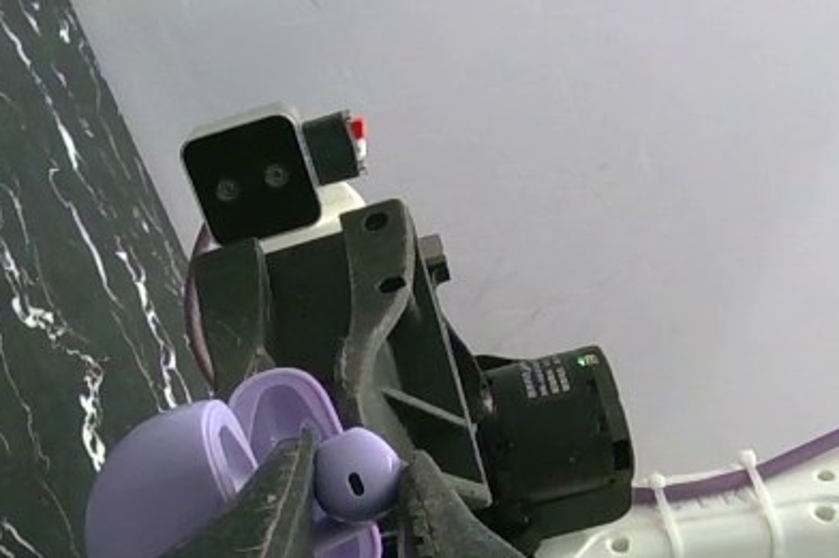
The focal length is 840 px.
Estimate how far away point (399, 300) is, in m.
0.229
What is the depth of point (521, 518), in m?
0.335
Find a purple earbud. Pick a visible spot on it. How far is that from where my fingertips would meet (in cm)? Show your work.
Where the fingertips would meet: pixel (355, 467), depth ≈ 14.9 cm
Purple earbud: pixel (360, 467), depth ≈ 13.9 cm
Forward = object depth − fingertip depth = 13.9 − 14.9 = -1.0 cm
Right of the fingertips ≈ 0.1 cm
Down from the fingertips ≈ -0.1 cm
Distance = √(forward² + right² + down²) = √((-1.0)² + 0.1² + (-0.1)²) = 1.0 cm
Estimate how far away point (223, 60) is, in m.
0.620
